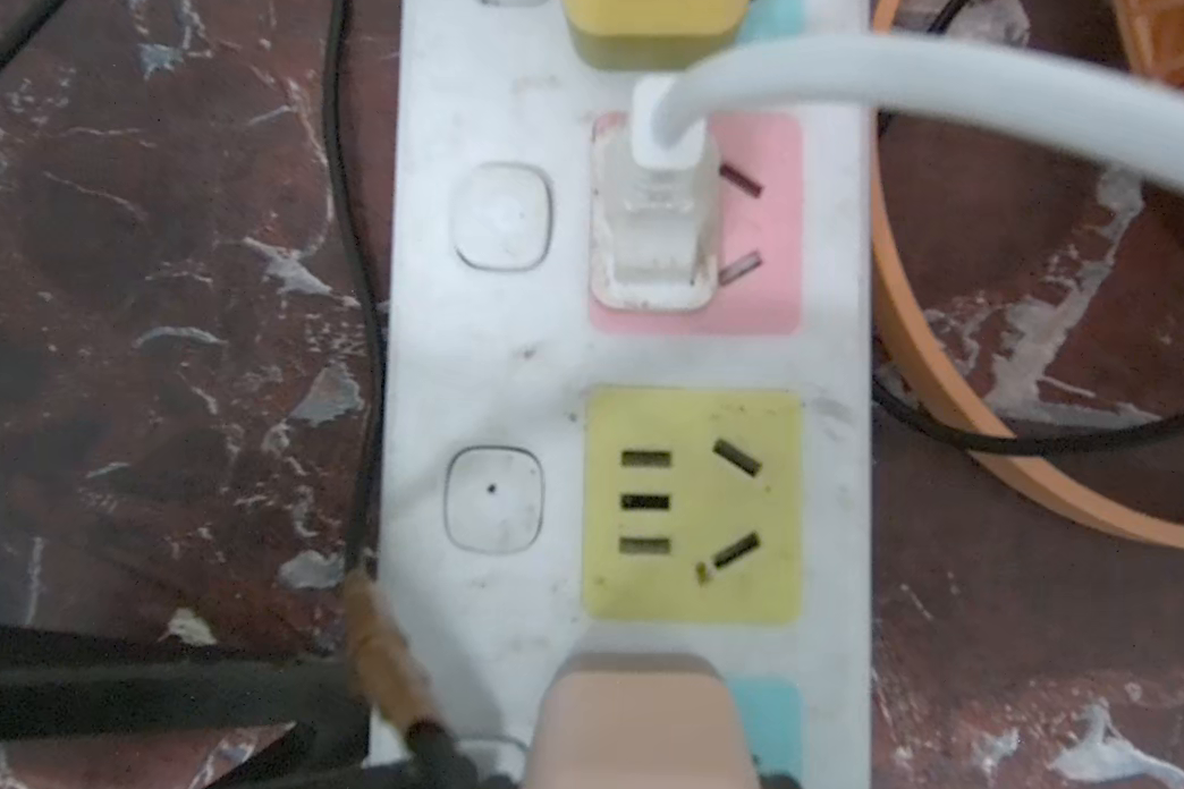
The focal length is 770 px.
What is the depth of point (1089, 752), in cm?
14.6
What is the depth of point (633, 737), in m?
0.083
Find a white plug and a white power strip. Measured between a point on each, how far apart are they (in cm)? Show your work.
White plug: pixel (657, 183), depth ≈ 10.5 cm
White power strip: pixel (506, 353), depth ≈ 12.3 cm
Gap across the image ≈ 3.2 cm
Depth gap = 12.3 - 10.5 = 1.8 cm
Distance = sqrt(gap across the image^2 + depth gap^2) = sqrt(3.2^2 + 1.8^2) = 3.7 cm
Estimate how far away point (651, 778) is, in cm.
7.5
